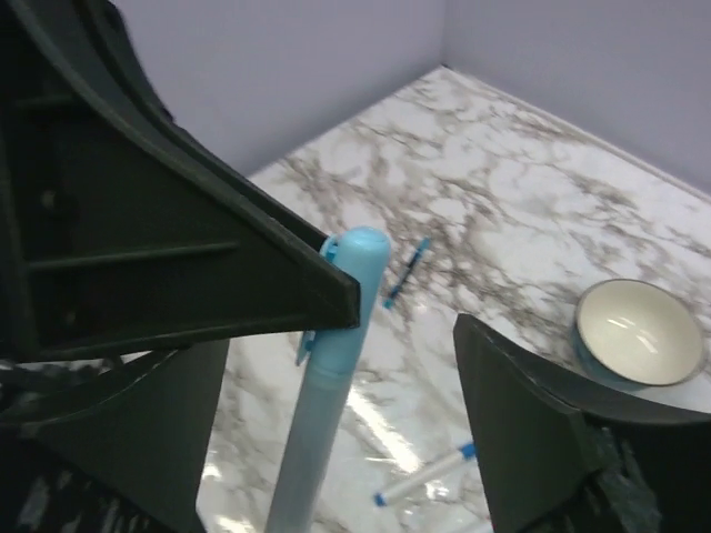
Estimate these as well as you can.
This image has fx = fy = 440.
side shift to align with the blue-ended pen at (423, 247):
right by 9 centimeters
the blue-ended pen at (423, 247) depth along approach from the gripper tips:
31 centimeters
